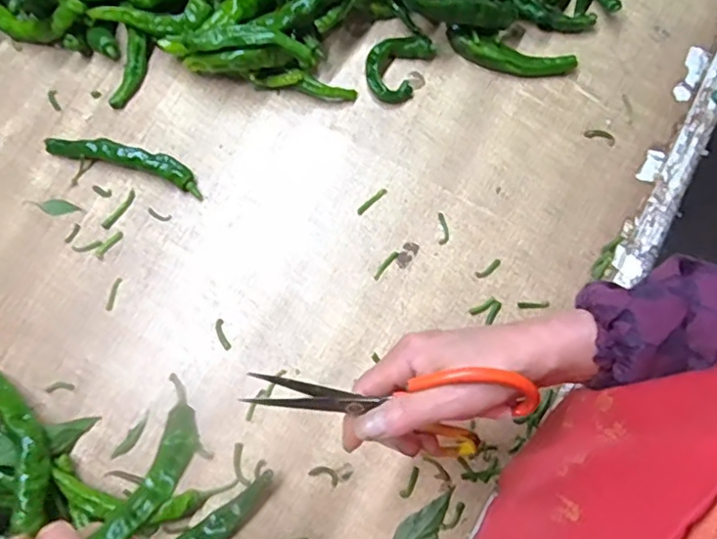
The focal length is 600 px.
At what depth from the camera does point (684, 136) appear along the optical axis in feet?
1.803

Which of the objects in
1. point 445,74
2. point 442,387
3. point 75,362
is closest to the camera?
point 442,387

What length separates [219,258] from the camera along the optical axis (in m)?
0.549

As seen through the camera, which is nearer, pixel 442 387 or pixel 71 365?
pixel 442 387

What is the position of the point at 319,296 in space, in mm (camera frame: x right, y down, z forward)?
(-35, 25, 540)

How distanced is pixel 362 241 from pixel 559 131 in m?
0.218

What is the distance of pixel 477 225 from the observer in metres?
0.554

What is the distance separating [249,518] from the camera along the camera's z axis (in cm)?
49.3

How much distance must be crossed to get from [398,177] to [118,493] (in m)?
0.368

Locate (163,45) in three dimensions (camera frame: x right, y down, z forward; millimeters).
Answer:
(-184, -211, 565)

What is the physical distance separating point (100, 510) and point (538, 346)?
363 mm

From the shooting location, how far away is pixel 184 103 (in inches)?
22.97

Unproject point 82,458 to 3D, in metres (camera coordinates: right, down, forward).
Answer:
(-0.233, 0.159, 0.507)

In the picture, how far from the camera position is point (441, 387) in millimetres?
347

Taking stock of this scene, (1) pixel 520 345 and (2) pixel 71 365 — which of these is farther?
(2) pixel 71 365

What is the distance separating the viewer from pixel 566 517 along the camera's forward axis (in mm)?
310

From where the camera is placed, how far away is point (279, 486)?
506 millimetres

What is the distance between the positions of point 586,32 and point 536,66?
70 millimetres

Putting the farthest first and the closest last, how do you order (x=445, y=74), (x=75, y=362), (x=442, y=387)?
(x=445, y=74) → (x=75, y=362) → (x=442, y=387)

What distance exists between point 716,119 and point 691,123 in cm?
2.3

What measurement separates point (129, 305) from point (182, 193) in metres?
0.114

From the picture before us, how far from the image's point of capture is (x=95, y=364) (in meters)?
0.529

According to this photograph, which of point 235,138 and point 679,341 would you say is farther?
point 235,138
